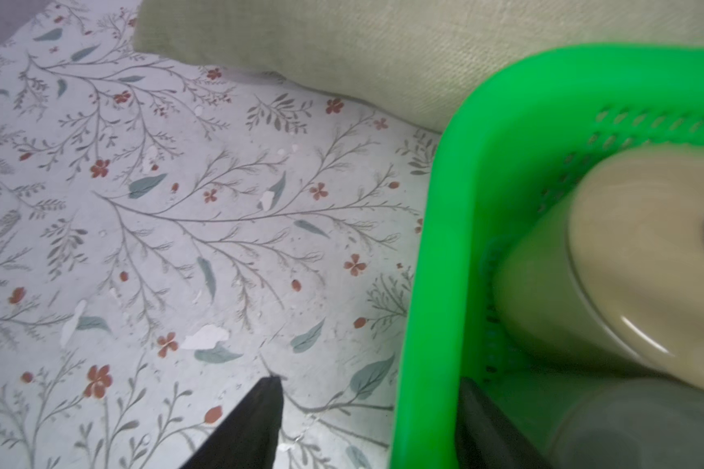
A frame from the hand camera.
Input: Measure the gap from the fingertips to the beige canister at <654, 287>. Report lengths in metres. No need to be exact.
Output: Approximately 0.09 m.
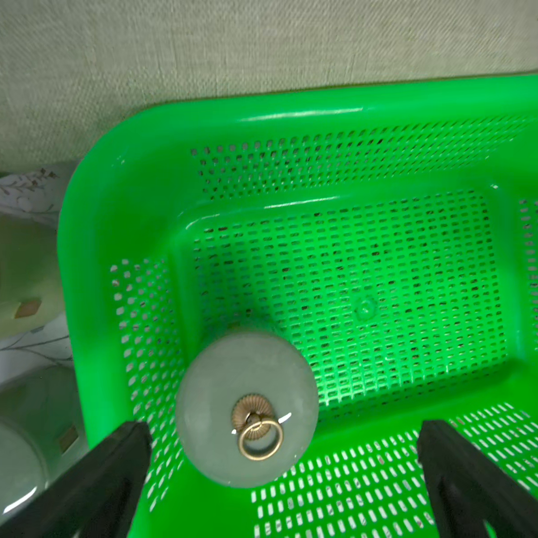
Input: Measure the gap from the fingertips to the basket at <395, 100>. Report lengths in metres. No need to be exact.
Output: Approximately 0.17 m.
